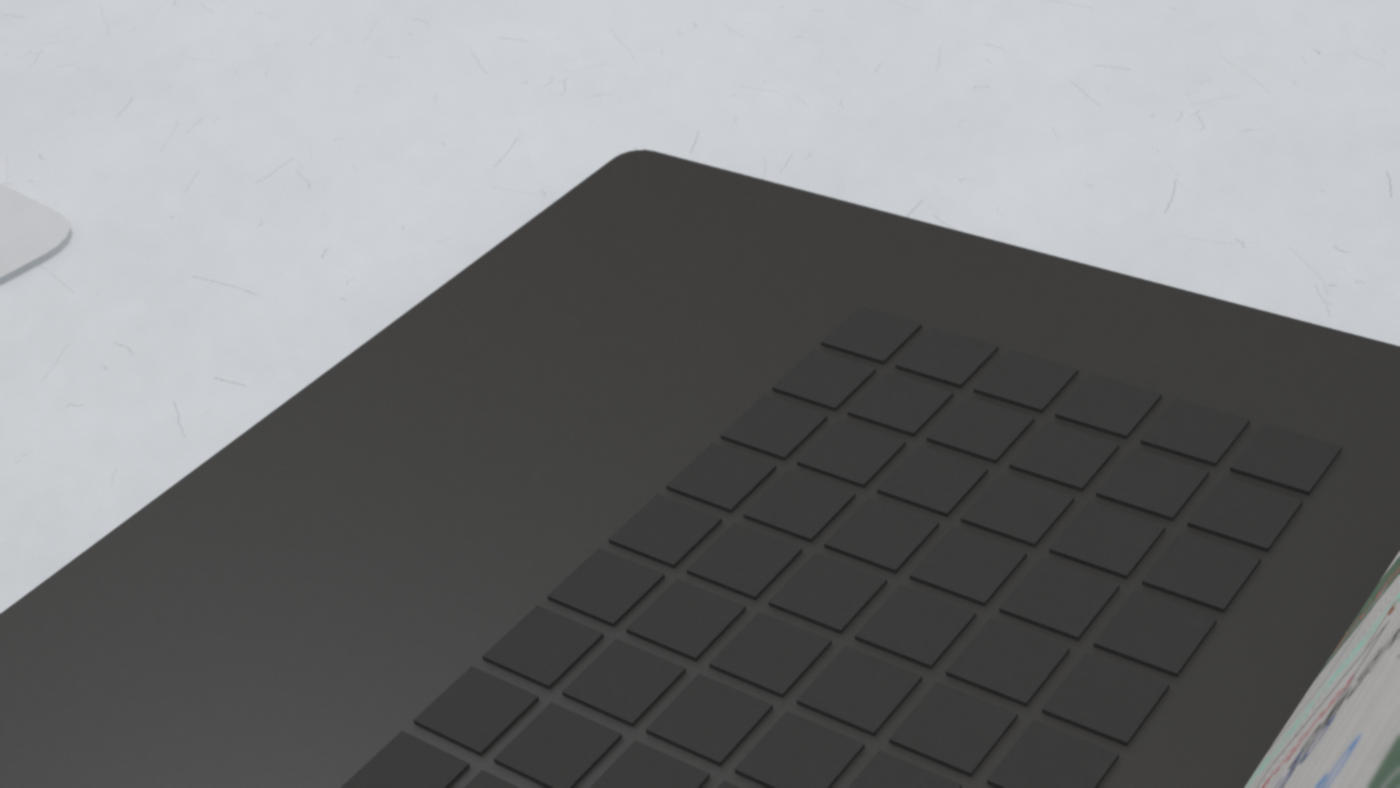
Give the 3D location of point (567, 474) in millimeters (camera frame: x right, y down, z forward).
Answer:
(-27, 17, 427)

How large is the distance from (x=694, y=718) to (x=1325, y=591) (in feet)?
0.380

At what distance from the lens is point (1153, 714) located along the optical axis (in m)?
0.354

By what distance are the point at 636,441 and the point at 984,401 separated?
7.3cm

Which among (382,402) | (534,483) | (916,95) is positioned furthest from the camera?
(916,95)

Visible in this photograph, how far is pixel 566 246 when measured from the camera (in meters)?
0.500

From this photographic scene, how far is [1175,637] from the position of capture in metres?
0.367

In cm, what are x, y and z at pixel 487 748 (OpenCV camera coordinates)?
(-3.7, 6.2, 36.4)

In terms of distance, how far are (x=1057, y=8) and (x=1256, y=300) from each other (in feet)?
0.527

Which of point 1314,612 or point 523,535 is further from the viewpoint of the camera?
point 523,535

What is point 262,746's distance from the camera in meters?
0.371

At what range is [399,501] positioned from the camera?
0.425 m

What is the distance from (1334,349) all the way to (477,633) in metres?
0.187

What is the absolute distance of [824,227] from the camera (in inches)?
19.47

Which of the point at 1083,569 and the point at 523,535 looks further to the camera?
the point at 523,535

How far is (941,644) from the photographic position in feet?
1.221

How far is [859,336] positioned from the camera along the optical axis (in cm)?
45.4

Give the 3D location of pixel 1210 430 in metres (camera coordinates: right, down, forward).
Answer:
(0.102, 0.007, 0.414)

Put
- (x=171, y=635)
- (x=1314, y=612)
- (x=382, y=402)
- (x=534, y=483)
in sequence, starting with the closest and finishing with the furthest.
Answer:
1. (x=1314, y=612)
2. (x=171, y=635)
3. (x=534, y=483)
4. (x=382, y=402)

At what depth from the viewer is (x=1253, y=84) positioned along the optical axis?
553 mm

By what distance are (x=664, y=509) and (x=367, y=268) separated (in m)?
0.147

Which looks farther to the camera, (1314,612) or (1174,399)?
(1174,399)

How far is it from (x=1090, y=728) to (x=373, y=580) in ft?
0.466
